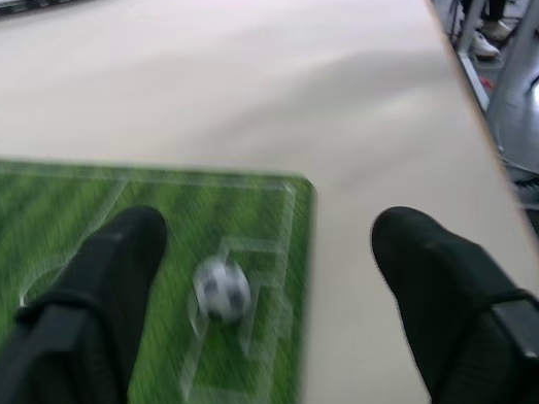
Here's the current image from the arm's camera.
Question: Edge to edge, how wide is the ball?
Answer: The ball has a width of 0.9 inches.

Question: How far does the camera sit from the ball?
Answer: Looking through the camera, the ball is about 6.7 inches away.

